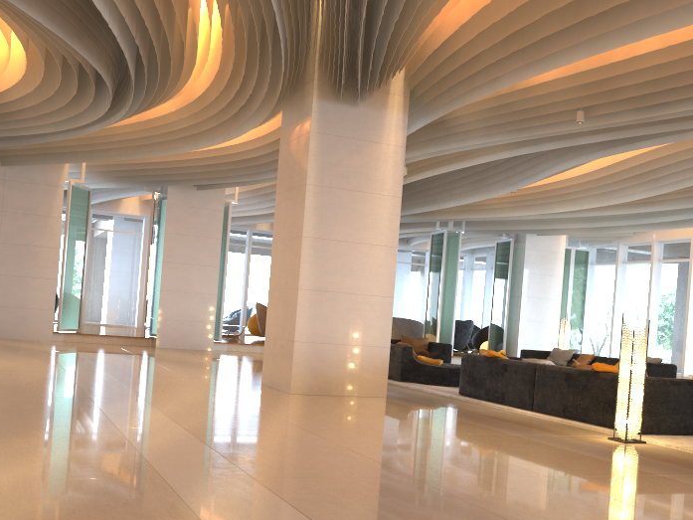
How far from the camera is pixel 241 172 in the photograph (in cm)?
1750

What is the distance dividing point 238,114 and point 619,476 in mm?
8625

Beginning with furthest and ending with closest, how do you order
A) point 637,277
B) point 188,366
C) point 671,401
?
point 637,277, point 188,366, point 671,401

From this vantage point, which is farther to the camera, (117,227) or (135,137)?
(117,227)

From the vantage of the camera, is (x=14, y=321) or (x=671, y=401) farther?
(x=14, y=321)

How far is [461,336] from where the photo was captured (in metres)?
25.9

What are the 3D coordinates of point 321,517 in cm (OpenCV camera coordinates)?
(-12, 121, 409)

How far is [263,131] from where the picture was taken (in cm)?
1514

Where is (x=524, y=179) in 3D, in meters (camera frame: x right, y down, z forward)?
(3.13, -1.42, 15.47)

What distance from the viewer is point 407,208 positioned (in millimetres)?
20635

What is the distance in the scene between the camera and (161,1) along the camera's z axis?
8.92 metres

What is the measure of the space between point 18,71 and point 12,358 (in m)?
4.08

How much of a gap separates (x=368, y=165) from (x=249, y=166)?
677 cm

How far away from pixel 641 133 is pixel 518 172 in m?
4.61

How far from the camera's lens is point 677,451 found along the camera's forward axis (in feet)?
24.5

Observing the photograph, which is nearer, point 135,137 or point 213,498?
point 213,498

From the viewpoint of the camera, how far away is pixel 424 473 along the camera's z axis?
5.48 m

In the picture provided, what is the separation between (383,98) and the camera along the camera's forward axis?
36.1ft

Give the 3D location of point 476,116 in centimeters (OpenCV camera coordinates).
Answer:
(176, -192, 1194)

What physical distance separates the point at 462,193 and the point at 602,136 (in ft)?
22.0

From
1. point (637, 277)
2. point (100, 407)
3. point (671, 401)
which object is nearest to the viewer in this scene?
point (100, 407)

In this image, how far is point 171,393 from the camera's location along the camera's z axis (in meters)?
9.55

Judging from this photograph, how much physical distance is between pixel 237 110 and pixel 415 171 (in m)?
4.36
